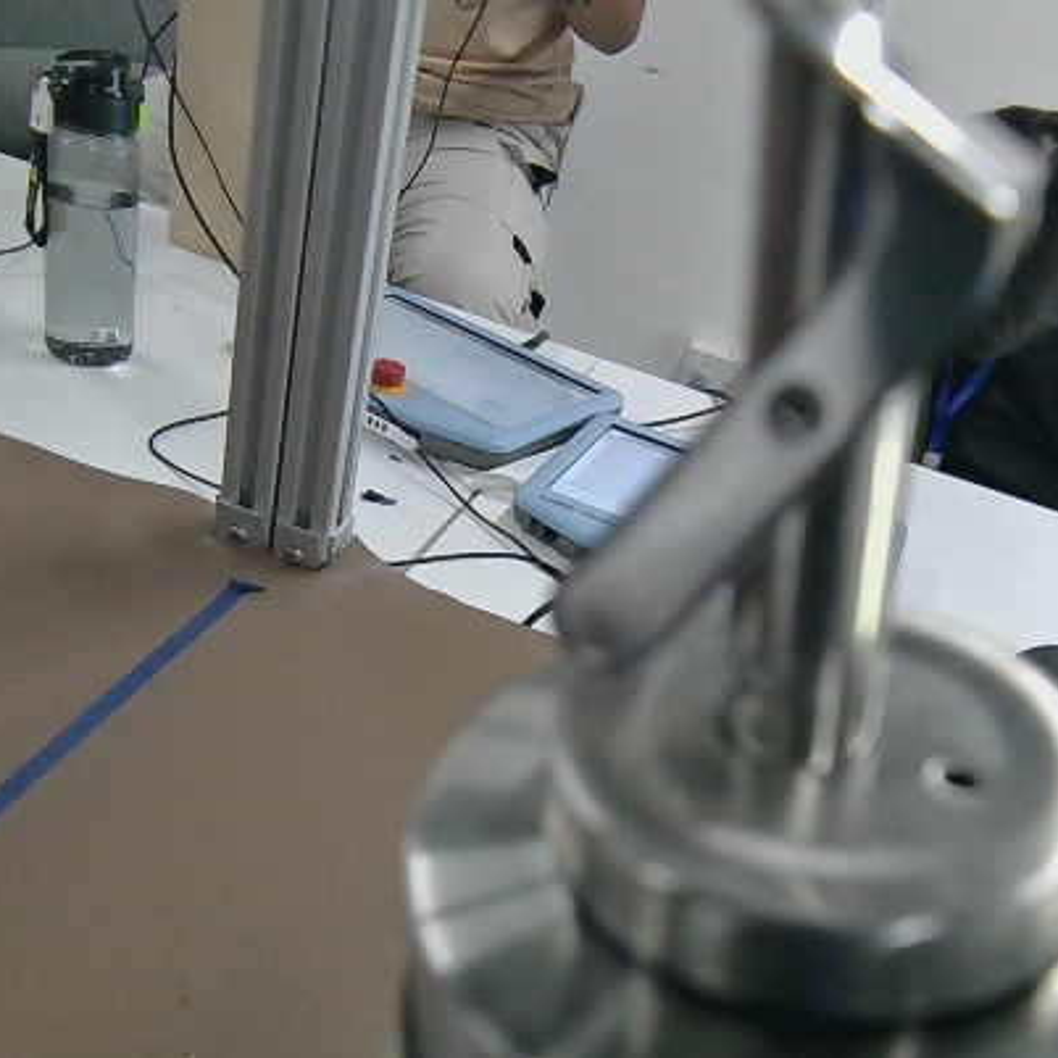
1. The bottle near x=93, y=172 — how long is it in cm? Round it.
24 cm
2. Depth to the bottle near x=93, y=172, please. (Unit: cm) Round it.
94 cm
